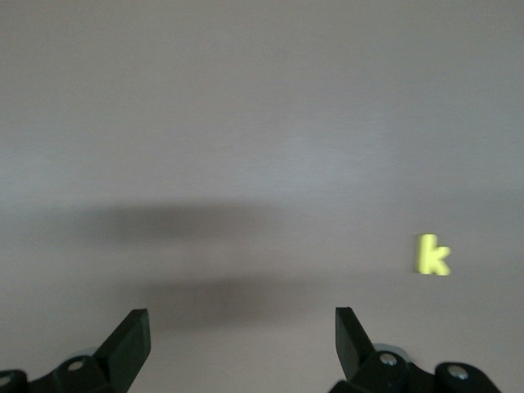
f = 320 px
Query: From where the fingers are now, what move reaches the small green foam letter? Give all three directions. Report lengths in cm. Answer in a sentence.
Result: That's 15.1 centimetres to the right, 0.1 centimetres up and 9.6 centimetres forward.
